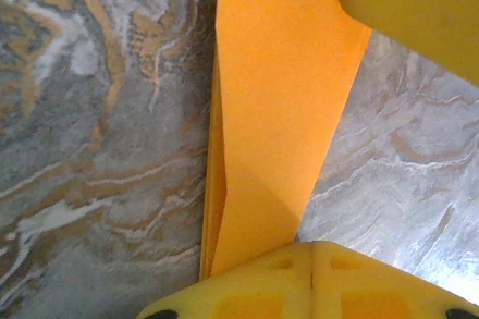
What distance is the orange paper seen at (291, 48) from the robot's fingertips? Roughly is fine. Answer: 5 cm.
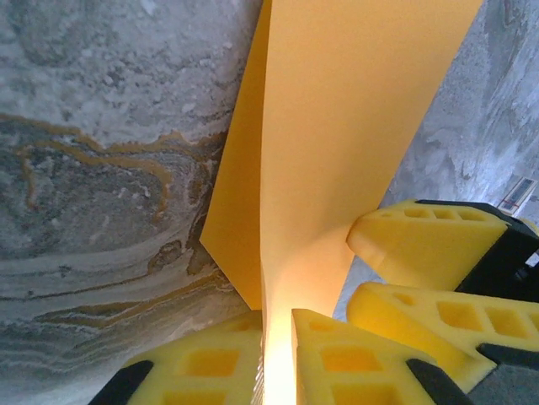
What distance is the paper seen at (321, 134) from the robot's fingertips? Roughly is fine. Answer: 6 cm.
